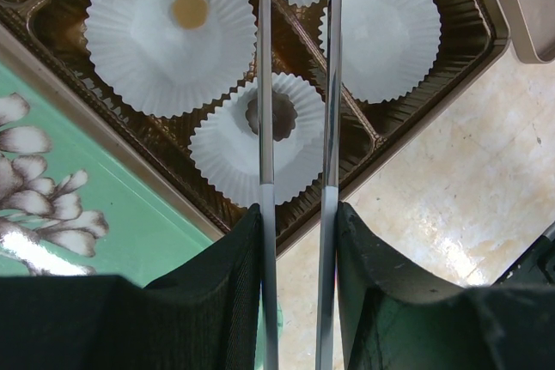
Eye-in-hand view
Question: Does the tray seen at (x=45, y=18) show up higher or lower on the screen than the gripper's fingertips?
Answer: higher

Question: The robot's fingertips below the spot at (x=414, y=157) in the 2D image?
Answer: yes

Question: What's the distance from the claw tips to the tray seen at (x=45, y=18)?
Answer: 13.4 cm

